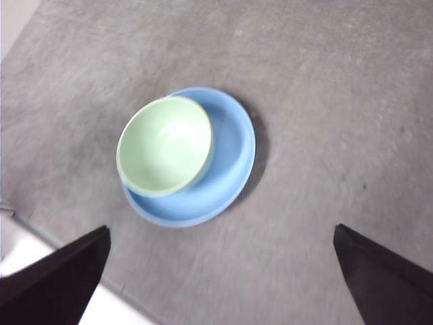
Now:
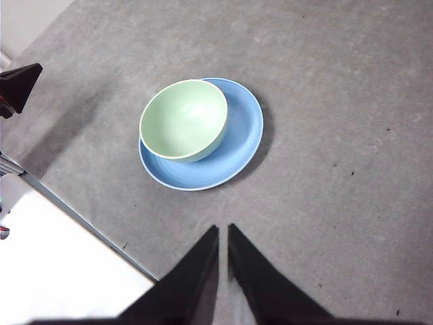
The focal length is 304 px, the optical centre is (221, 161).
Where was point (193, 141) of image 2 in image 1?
[181, 165]
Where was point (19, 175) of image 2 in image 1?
[9, 216]
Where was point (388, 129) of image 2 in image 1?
[402, 129]
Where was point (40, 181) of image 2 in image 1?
[29, 220]
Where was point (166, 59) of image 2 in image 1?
[141, 68]
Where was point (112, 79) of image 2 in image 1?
[87, 98]
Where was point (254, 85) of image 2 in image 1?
[241, 90]
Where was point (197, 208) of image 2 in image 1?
[194, 241]
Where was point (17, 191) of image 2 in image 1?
[8, 235]
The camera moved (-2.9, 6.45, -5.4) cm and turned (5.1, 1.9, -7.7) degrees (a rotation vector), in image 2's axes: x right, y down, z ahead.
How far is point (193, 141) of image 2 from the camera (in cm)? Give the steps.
In image 1: (181, 165)
Lens distortion: small
With the camera's turn undone = (181, 165) rotated by (-5.1, -1.9, 7.7) degrees = (169, 186)
Parallax in y = 186 - 141 = 45 px
Pixels from centre = 186 - 161 = 25 px
Depth = (focal length × move down - pixels from centre × move ahead) / parallax = (304 × 6.45 - 25 × (-5.4)) / 45 = (1960.8 - (-135)) / 45 = 2095.8 / 45 = 46.6 cm
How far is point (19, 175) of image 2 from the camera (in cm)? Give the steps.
In image 1: (9, 216)
Lens distortion: small
With the camera's turn undone = (9, 216) rotated by (-5.1, -1.9, 7.7) degrees = (-18, 215)
Parallax in y = 215 - 175 = 40 px
Pixels from centre = 215 - 161 = 54 px
Depth = (focal length × move down - pixels from centre × move ahead) / parallax = (304 × 6.45 - 54 × (-5.4)) / 40 = (1960.8 - (-291.6)) / 40 = 2252.4 / 40 = 56.3 cm
